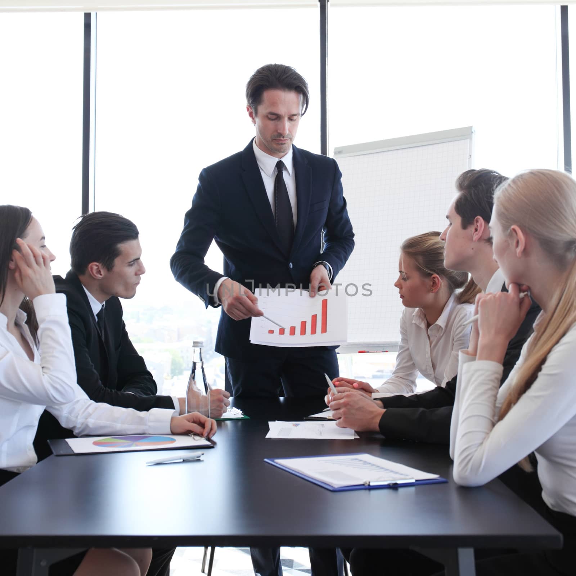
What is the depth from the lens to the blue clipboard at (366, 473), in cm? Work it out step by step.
Edges: (265, 459), (446, 482)
Actual size across the line of sight ≈ 31.0 cm
Apparent size = √((446 − 265)² + (482 − 459)²) = 182 px
Focal length ≈ 590 px
Depth = focal length × actual size / apparent size = 590 × 31.0 / 182 = 100.5 cm
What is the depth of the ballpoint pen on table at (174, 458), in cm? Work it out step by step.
Edges: (146, 462), (202, 456)
Actual size across the line of sight ≈ 11.5 cm
Apparent size = √((202 − 146)² + (462 − 456)²) = 56 px
Depth = focal length × actual size / apparent size = 590 × 11.5 / 56 = 121.2 cm
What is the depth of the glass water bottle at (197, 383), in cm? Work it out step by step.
Edges: (197, 340), (197, 412)
Actual size across the line of sight ≈ 19.3 cm
Apparent size = 412 − 340 = 72 px
Depth = focal length × actual size / apparent size = 590 × 19.3 / 72 = 158.2 cm
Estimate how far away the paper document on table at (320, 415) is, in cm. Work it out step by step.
Edges: (306, 417), (331, 410)
Actual size across the line of sight ≈ 7.7 cm
Apparent size = √((331 − 306)² + (417 − 410)²) = 26 px
Depth = focal length × actual size / apparent size = 590 × 7.7 / 26 = 174.7 cm
